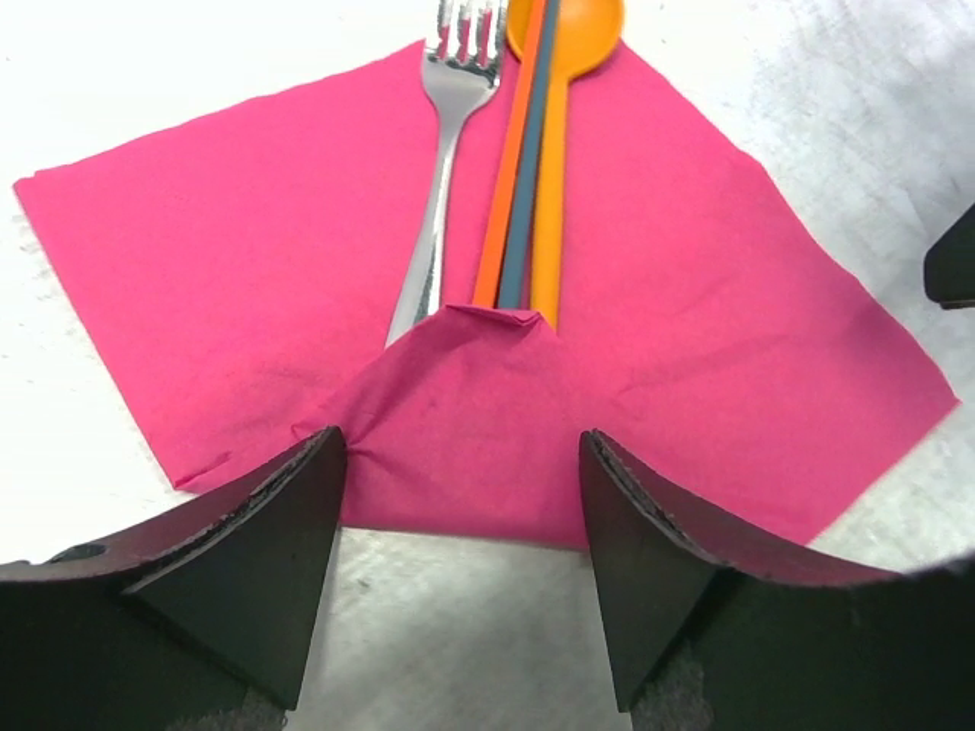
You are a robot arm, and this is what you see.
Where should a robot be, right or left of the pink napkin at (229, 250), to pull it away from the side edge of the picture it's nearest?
right
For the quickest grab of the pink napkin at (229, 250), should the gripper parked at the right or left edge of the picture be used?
left
